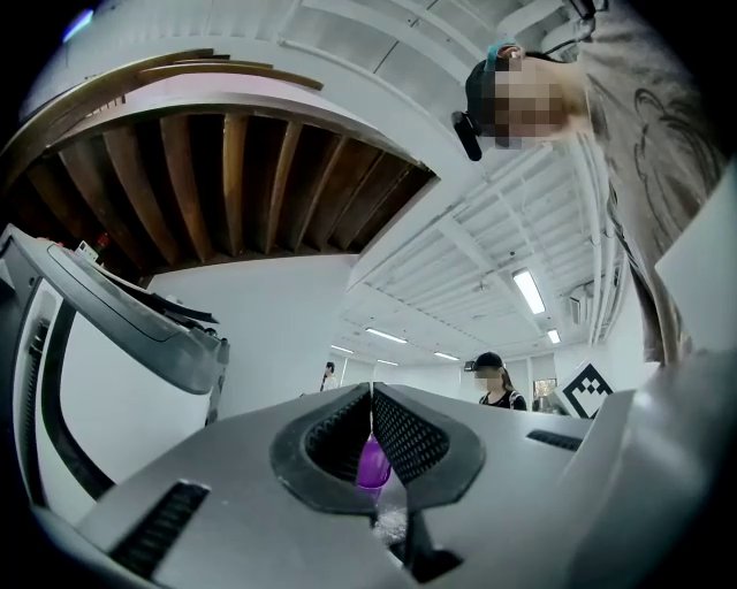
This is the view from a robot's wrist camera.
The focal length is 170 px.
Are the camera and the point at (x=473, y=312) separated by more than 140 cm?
Yes.
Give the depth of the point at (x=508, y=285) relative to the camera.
191 cm.
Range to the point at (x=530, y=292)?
164 cm.
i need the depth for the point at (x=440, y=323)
352 cm.
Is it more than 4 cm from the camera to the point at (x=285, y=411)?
Yes.
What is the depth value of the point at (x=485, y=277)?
186 cm.
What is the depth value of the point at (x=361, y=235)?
193 cm.
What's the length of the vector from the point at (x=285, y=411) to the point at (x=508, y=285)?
264 cm.
